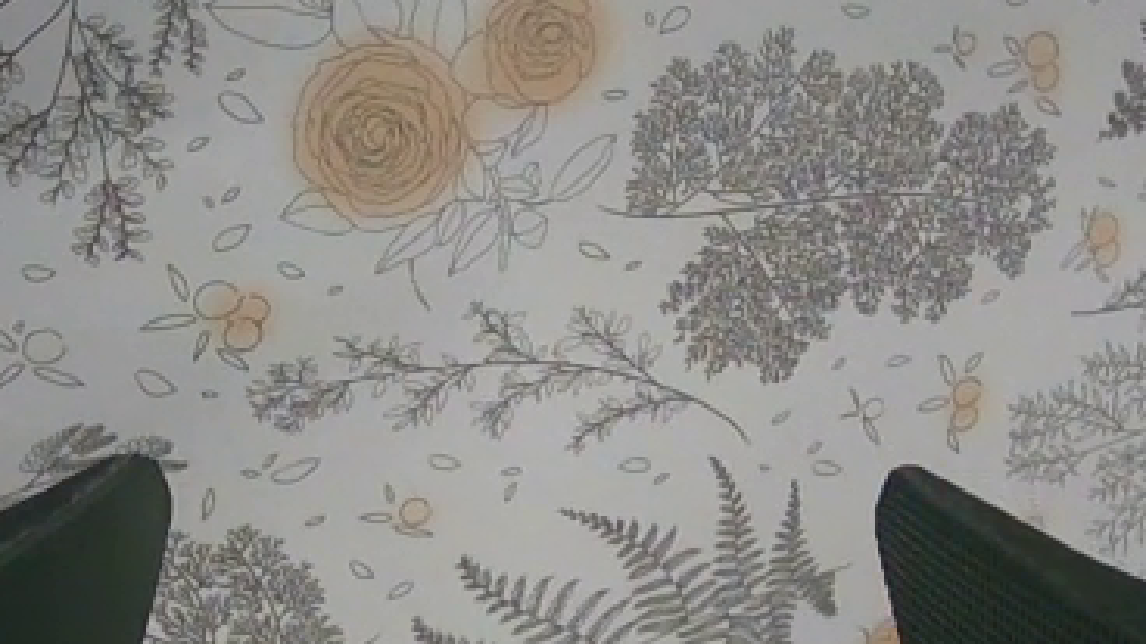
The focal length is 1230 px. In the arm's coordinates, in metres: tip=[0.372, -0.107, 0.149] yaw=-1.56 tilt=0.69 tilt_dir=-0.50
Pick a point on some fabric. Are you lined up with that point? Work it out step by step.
Fabric: pixel (552, 79)
Going straight down, the gripper lands at: (293, 258)
Gap right in the image ~ 0.059 m
Gap up in the image ~ 0.037 m
Image right, in the arm's axes = (cos(yaw), sin(yaw)) = (cos(-1.56), sin(-1.56)) = (0.011, -1.000)
Image up, in the arm's axes = (-sin(yaw), cos(yaw)) = (1.000, 0.011)
Move = gap right * image right + gap up * image up = 0.059 * (0.011, -1.000) + 0.037 * (1.000, 0.011) = (0.038, -0.059) m
Target = tip + move = (0.372, -0.107) + (0.038, -0.059) = (0.410, -0.166) m
Length of the move = sqrt(0.038**2 + (-0.059)**2) = 0.070 m
Lined up (within 0.02 m)? 0.070 >= 0.02, so no
